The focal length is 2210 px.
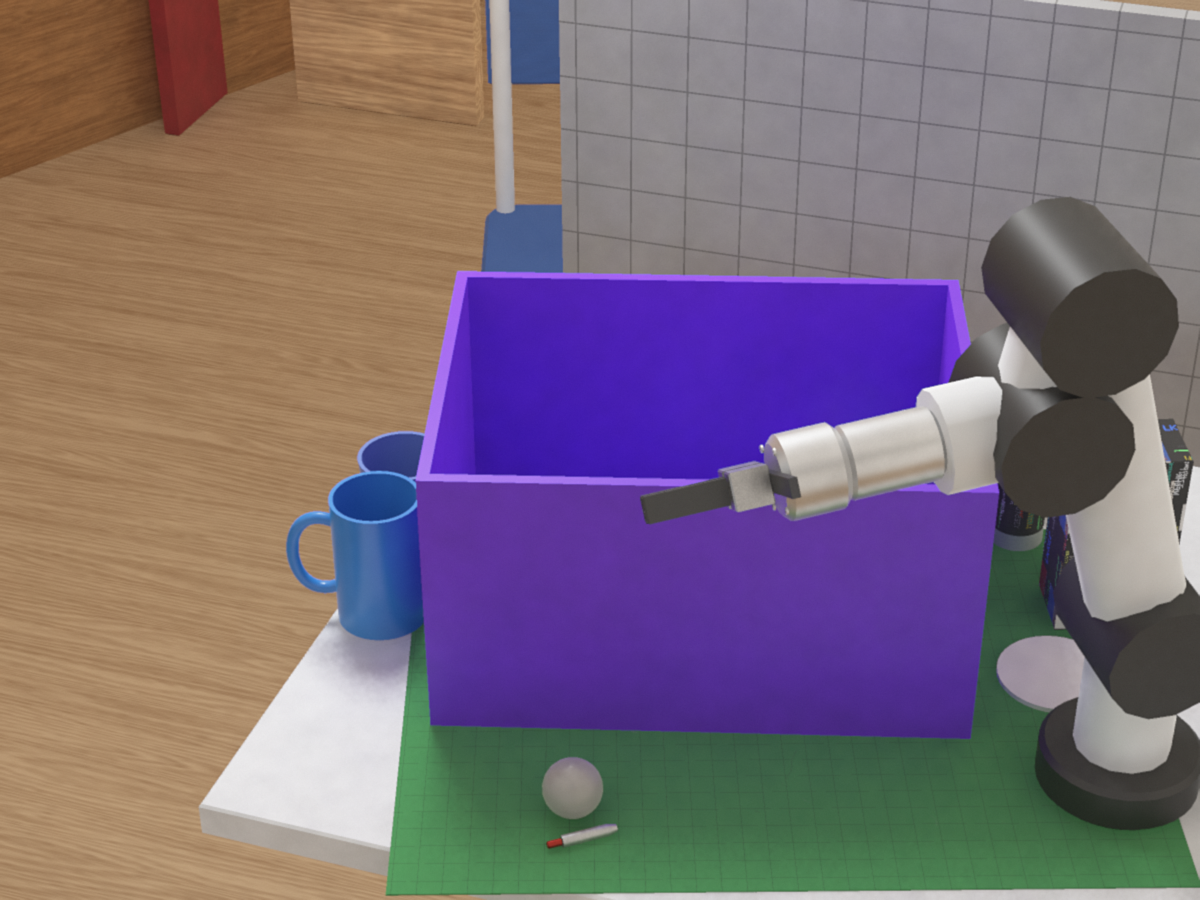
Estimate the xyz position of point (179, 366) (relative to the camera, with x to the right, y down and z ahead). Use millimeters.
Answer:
(-734, -146, 3857)

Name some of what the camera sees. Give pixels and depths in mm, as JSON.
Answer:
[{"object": "plug", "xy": [583, 836], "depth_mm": 1534}, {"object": "ball", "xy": [572, 788], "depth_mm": 1534}]

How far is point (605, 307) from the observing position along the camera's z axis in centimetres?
177.7

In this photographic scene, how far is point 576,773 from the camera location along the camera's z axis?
153.8 centimetres

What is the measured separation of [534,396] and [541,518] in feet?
1.00

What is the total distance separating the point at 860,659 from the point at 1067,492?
268mm

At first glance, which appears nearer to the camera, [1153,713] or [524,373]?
[1153,713]

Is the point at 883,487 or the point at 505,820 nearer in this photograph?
the point at 883,487

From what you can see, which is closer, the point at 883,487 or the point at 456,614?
the point at 883,487

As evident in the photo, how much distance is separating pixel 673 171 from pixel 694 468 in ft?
1.31

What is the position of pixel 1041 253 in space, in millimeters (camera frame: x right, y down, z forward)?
(266, -118, 1329)

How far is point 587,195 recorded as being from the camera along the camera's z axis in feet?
7.16

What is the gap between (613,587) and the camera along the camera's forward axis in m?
1.57

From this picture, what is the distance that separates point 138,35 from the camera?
180.43 inches

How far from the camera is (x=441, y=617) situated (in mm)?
1589

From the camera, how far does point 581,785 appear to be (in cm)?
153.5

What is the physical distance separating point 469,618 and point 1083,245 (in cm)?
52.7

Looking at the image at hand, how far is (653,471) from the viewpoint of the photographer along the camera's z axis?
6.109ft
